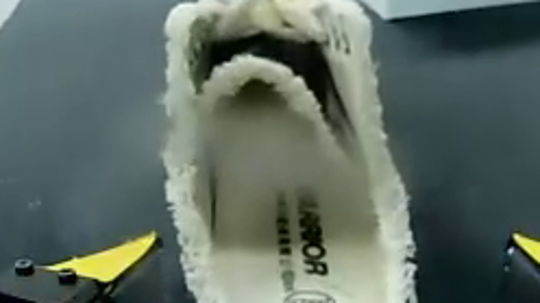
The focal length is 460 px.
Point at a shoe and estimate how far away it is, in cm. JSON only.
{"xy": [266, 83], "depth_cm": 17.5}
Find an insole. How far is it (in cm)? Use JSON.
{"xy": [305, 280], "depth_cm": 14.8}
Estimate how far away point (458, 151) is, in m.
0.26
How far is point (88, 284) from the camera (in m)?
0.07
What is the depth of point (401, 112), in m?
0.29
